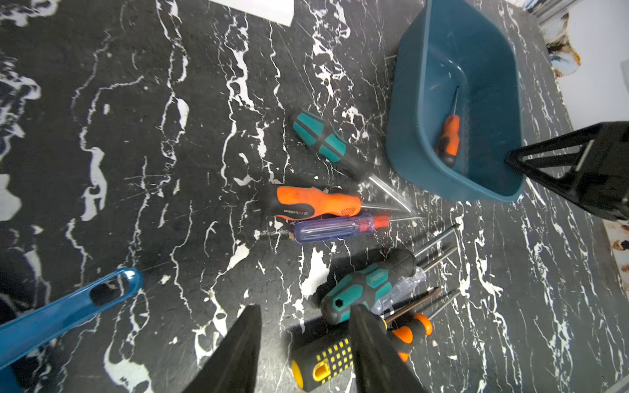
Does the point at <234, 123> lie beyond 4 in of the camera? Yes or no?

yes

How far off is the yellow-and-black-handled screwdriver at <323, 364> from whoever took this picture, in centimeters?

17.3 cm

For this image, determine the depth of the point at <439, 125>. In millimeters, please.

315 mm

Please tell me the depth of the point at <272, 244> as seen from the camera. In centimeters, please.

20.1 cm

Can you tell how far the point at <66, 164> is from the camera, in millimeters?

158 mm

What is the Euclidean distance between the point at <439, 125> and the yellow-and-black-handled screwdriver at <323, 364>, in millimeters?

314 mm

